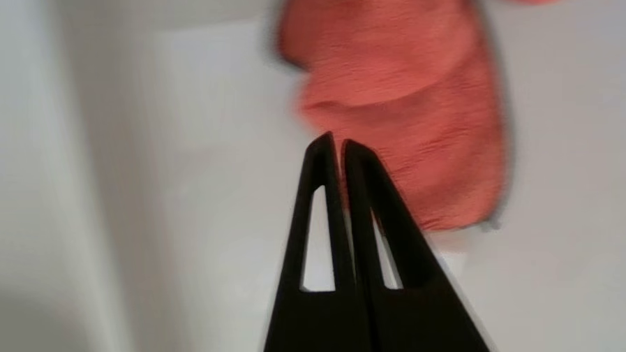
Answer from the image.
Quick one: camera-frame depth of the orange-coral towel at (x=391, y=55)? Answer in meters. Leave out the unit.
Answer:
0.190
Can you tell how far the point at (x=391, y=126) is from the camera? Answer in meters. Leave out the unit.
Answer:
0.200
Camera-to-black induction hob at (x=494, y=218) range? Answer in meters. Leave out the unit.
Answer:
Not in the image.
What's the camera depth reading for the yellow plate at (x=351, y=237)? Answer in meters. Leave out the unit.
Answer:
No yellow plate visible.
